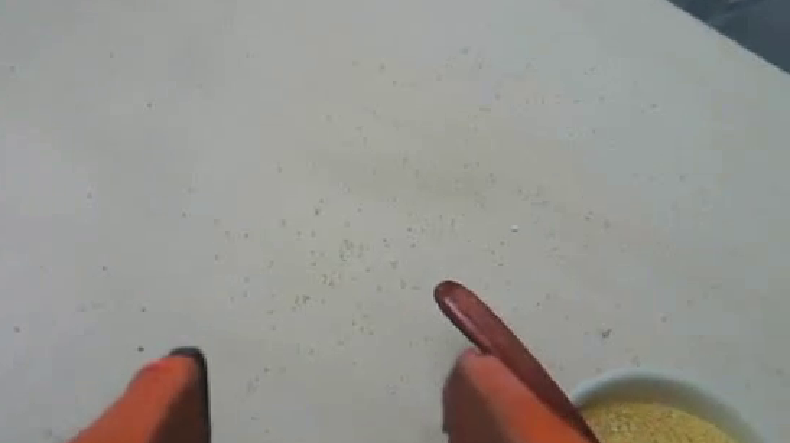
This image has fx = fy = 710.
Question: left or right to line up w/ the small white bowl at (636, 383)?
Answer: Should be right.

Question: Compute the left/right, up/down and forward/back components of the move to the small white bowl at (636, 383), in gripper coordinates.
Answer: You'd move 0.123 meters right, 0.095 meters down and 0.145 meters forward.

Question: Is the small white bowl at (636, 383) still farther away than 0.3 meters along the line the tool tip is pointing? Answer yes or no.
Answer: No.

